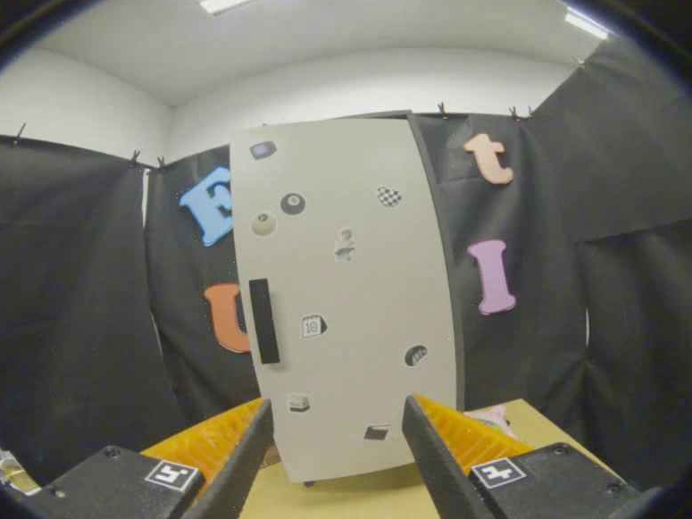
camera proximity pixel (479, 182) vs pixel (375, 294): pixel (375, 294)
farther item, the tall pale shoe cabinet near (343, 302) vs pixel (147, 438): pixel (147, 438)
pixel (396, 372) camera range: 44 cm
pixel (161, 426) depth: 78 cm
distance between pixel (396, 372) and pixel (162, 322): 103 cm
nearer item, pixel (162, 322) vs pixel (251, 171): pixel (251, 171)
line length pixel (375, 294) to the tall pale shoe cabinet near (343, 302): 5 cm
